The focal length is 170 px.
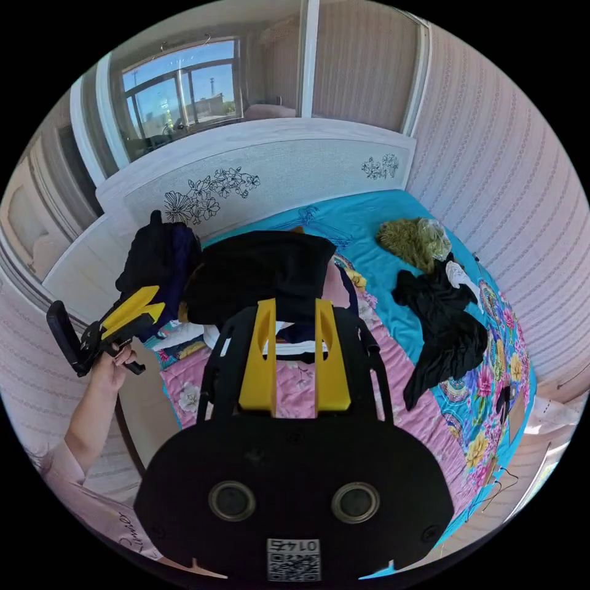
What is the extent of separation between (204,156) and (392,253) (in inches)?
37.80

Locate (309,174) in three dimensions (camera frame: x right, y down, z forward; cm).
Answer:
(6.9, -63.6, 73.6)

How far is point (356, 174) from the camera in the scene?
0.84 meters

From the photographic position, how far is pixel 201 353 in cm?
54.7

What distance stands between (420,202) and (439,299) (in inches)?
38.31

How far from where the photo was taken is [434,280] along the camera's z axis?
2.123 feet

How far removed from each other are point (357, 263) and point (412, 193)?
40.87 inches

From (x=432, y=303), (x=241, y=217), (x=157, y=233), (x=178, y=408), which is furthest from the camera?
(x=241, y=217)

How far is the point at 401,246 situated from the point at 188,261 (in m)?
0.90

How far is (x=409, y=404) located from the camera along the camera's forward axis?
457 mm

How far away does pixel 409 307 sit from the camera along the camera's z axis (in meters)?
0.63

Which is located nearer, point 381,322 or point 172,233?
point 172,233

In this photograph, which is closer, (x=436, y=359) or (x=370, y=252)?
(x=436, y=359)

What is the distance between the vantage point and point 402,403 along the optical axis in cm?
46.5

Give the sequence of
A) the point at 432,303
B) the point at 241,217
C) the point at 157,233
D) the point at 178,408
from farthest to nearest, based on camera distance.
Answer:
the point at 241,217 > the point at 432,303 > the point at 178,408 > the point at 157,233

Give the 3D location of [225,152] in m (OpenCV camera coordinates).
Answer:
(-0.283, -0.596, 0.506)

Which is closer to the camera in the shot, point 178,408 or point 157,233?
point 157,233

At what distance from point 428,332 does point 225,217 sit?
1.02 m

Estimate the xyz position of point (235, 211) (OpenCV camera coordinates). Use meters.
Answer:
(-0.283, -0.415, 0.716)

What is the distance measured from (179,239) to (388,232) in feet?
2.91

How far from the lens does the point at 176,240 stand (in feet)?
1.02

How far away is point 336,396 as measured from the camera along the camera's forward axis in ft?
0.20

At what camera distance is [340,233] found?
80.2cm
